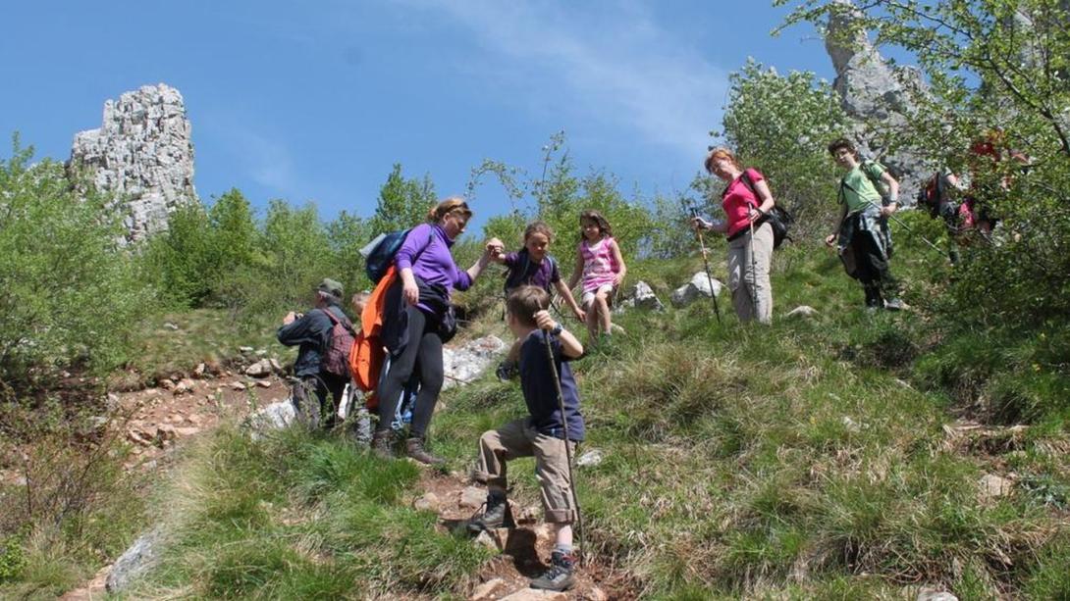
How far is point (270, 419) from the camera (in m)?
6.820
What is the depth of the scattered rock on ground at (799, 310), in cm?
1012.5
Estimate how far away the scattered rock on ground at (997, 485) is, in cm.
497.3
